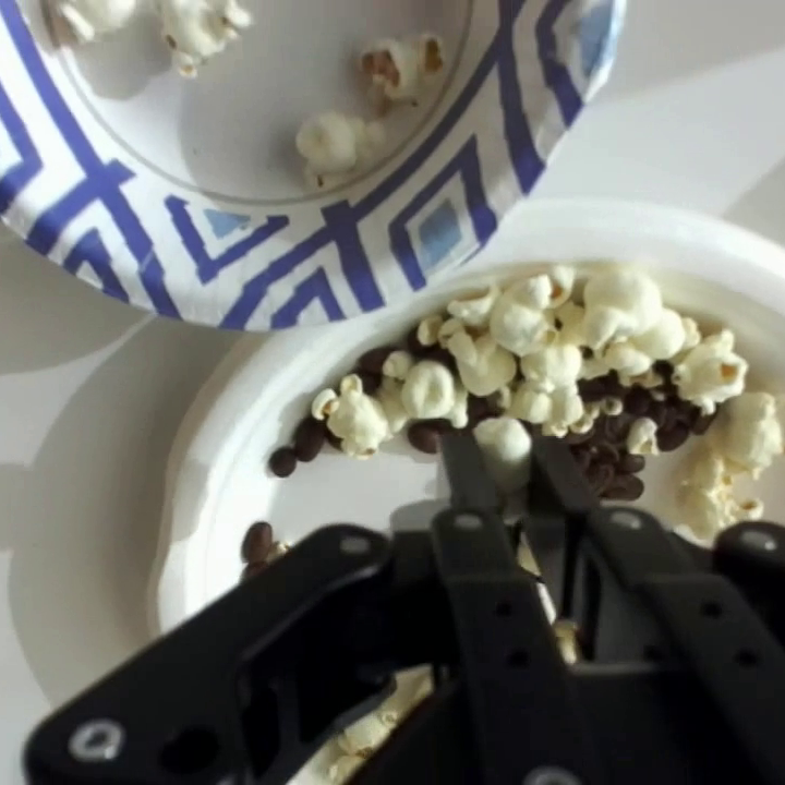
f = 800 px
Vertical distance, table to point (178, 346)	0 inches
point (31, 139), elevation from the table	1 inch
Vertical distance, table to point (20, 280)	0 inches
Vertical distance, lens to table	8 inches
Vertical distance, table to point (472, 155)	1 inch
